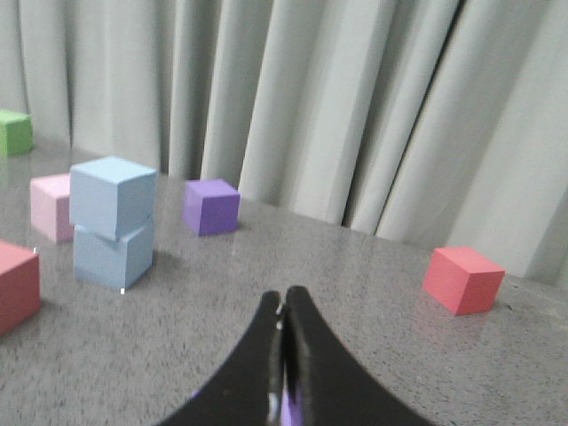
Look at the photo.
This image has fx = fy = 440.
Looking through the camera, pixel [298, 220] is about 72.6 centimetres away.
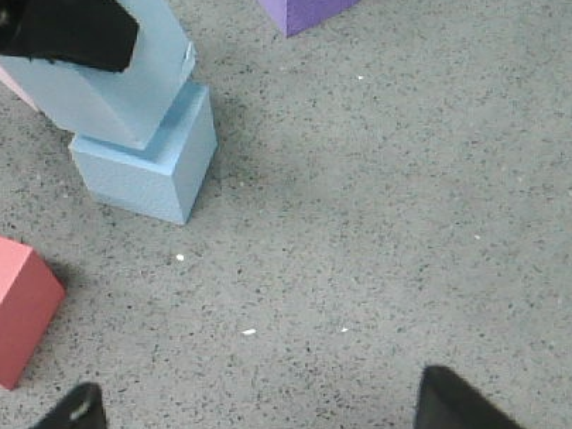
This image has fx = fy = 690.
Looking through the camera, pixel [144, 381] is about 37.2 centimetres away.
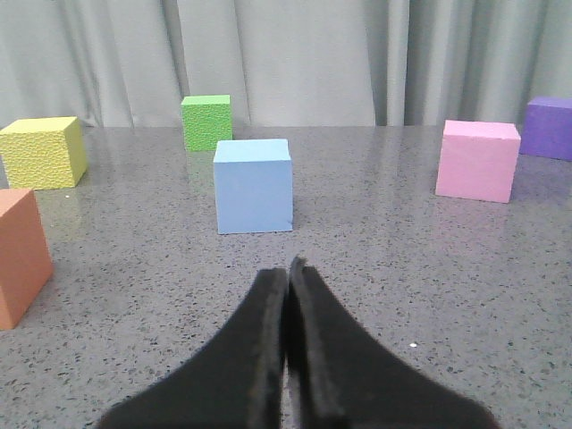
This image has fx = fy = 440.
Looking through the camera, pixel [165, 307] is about 26.4 centimetres away.
